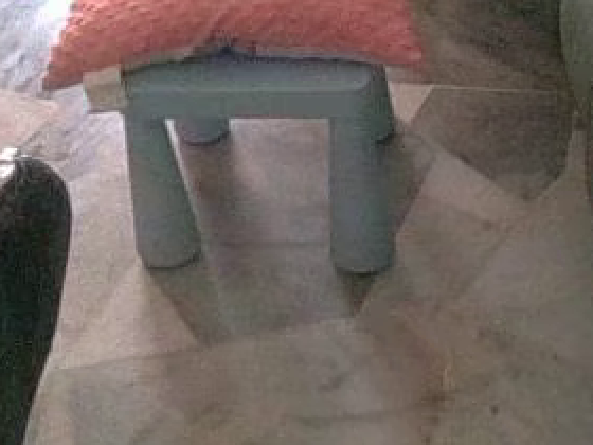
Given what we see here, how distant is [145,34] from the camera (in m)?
0.950

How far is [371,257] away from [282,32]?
34.0 cm

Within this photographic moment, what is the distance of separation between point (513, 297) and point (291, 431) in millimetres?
334

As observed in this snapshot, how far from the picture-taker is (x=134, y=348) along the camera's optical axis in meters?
1.098

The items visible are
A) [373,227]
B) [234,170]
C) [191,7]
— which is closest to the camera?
[191,7]

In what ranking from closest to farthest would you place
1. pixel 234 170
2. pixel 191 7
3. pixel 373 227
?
pixel 191 7 → pixel 373 227 → pixel 234 170

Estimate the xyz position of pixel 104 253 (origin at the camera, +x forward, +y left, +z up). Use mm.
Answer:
(1216, 270, -41)

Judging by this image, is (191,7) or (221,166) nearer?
(191,7)

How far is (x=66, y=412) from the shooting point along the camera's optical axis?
104.2 centimetres

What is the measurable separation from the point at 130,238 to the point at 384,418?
0.455m

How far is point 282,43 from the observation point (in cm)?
94.8

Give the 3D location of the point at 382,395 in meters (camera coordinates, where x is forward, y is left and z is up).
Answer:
(1.025, -0.100, -0.199)

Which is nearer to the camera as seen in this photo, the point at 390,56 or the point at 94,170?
the point at 390,56

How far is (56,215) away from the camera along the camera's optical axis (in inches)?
3.76

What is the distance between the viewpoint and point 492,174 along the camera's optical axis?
1266mm

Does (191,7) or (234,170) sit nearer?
(191,7)

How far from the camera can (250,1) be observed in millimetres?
936

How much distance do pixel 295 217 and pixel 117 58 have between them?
38.4cm

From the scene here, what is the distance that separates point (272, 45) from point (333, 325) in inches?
14.44

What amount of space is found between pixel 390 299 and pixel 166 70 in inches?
16.15

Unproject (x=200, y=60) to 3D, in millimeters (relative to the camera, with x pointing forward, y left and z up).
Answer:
(977, 111, 187)

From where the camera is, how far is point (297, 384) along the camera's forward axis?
3.420 feet

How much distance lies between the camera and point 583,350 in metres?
1.045
